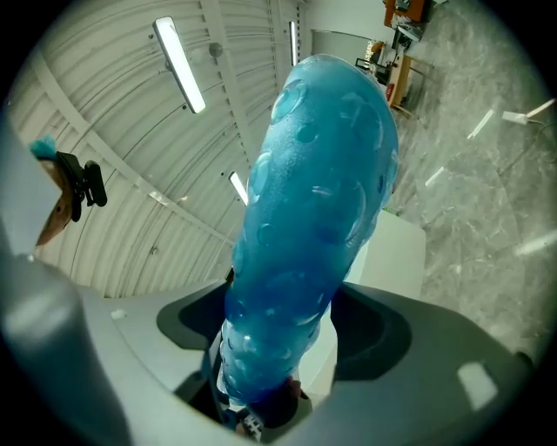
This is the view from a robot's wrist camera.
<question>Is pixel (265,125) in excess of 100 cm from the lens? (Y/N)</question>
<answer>Y</answer>
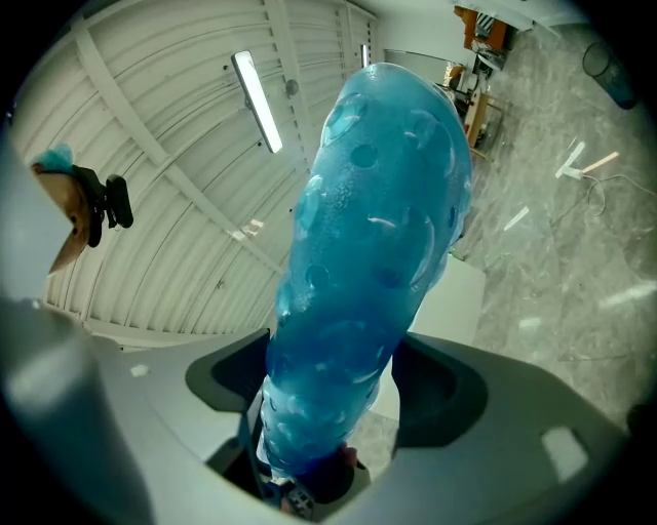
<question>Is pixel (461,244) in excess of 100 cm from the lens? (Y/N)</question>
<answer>Y</answer>
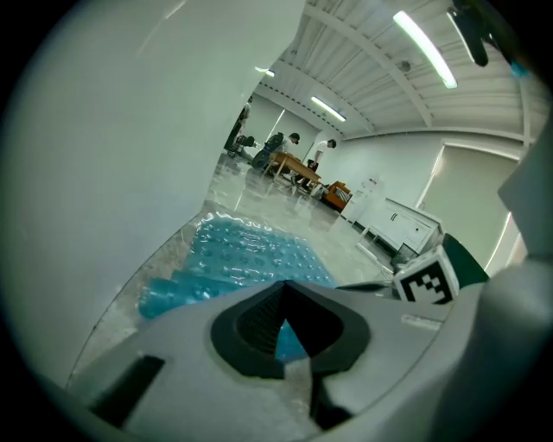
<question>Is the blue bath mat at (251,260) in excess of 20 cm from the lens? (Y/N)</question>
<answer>Y</answer>
